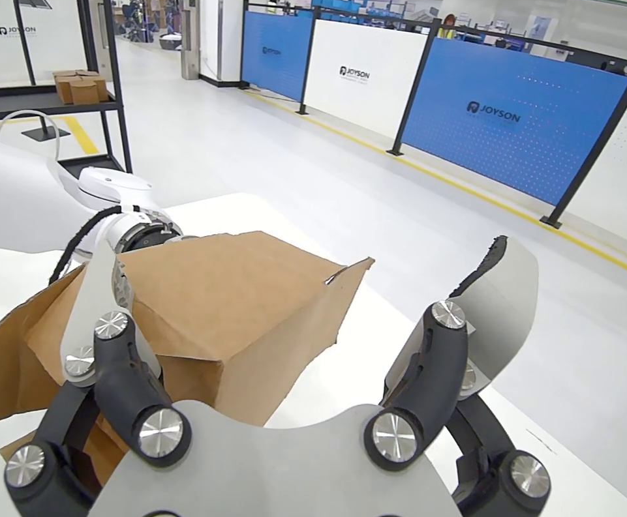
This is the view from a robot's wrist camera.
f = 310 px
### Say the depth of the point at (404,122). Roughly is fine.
about 2.9 m

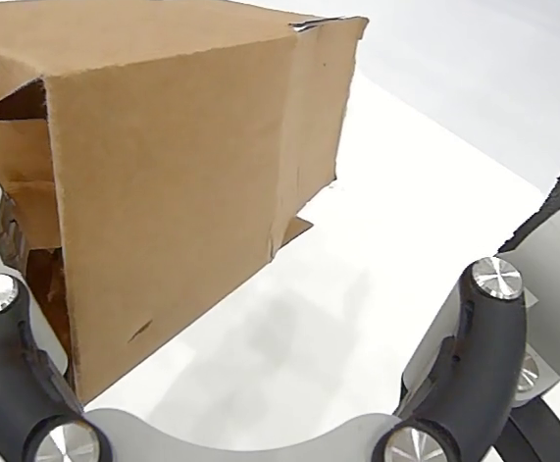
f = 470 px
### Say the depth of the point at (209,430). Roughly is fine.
about 0.3 m

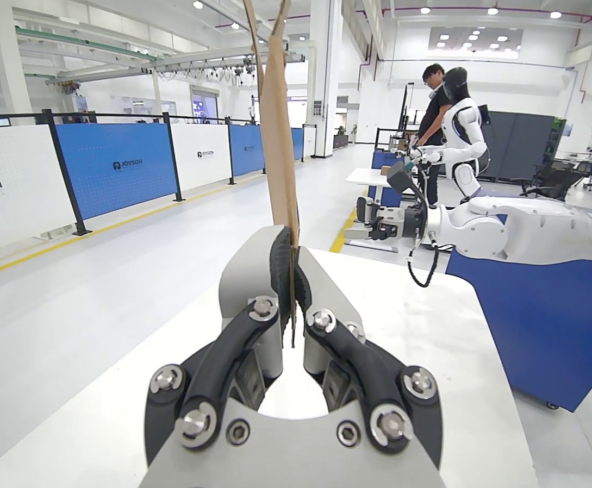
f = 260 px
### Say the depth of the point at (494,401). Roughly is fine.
about 0.4 m

